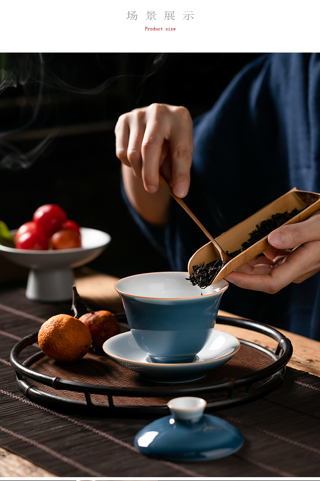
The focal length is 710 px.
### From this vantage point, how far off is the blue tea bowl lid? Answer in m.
Approximately 0.497 m

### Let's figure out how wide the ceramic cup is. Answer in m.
Approximately 0.090 m

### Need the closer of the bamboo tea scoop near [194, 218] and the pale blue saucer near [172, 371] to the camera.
The pale blue saucer

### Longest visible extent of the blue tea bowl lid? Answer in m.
Approximately 0.074 m

